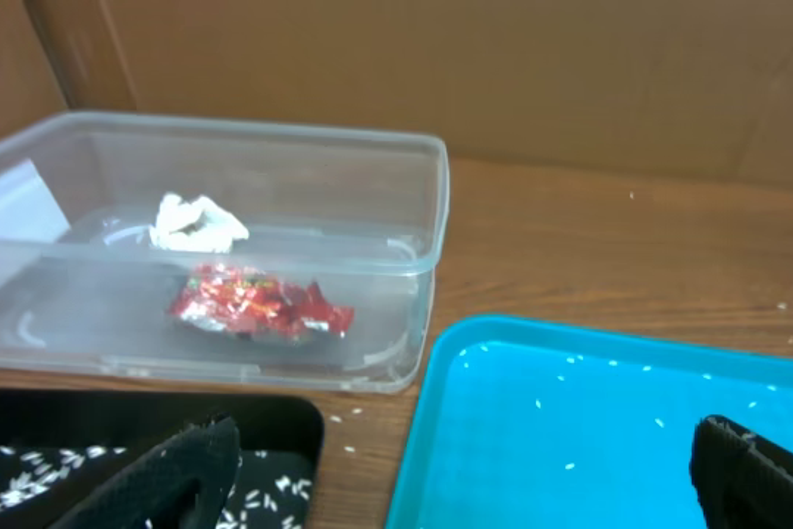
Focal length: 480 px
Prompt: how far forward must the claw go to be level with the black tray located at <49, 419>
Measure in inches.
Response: ~4.8 inches.

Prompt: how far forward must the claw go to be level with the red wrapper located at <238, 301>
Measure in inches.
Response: ~6.7 inches.

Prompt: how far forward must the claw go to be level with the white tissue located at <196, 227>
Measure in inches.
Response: ~11.6 inches.

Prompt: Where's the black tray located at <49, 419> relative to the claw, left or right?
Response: Left.

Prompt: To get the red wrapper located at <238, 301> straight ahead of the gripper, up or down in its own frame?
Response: Down.

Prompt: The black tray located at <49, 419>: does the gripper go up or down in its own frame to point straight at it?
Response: Down.

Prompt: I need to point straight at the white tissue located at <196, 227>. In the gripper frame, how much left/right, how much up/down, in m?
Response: Left 0.225 metres, down 0.072 metres.

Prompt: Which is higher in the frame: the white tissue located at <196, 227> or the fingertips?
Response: The white tissue located at <196, 227>.

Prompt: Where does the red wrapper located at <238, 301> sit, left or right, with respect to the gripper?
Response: Left.

